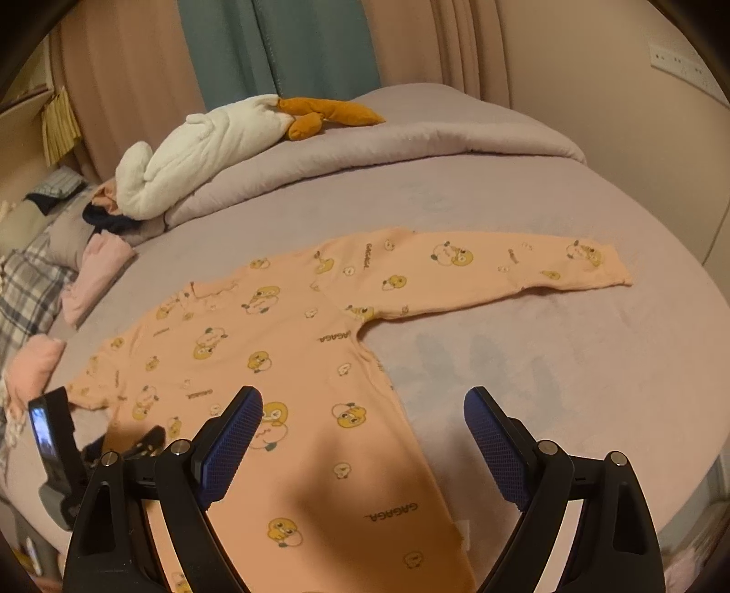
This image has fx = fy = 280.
(1) Please identify which of the white plush goose at (200, 150) and the grey-lilac cover at (570, 365) is nearest the camera.
Solution: the grey-lilac cover
(2) Compute the depth of the point at (534, 517) in camera coordinates. Roughly is fine.
Solution: 45 mm
(3) Which is closer to the camera if you compare the point at (393, 209) and the point at (298, 450)?
Solution: the point at (298, 450)
